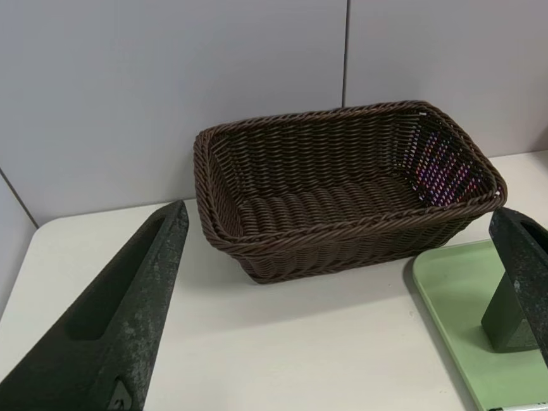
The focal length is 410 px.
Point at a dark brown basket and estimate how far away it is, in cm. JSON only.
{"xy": [342, 189], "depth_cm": 53.8}
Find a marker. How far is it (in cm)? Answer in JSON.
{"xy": [541, 408], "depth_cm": 32.9}
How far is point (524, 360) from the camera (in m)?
0.367
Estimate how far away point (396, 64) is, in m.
0.470
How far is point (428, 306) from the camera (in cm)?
40.1
